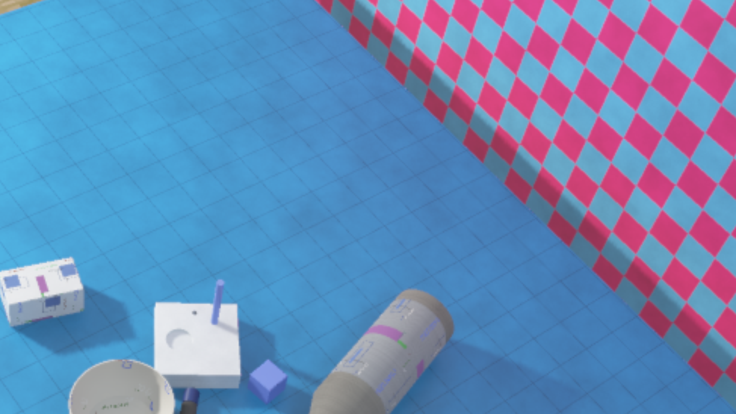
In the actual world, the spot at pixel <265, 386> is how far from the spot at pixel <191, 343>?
81 mm.
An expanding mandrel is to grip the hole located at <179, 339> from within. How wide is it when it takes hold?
24 mm.
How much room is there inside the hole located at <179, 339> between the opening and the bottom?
4 mm.
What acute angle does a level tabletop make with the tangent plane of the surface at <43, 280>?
0 degrees.
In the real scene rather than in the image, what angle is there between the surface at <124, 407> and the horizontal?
0 degrees.
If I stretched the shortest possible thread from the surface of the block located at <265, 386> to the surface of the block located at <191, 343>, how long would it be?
8 mm.
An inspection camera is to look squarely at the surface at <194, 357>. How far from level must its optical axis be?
89 degrees.
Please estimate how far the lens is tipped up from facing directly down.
43 degrees.
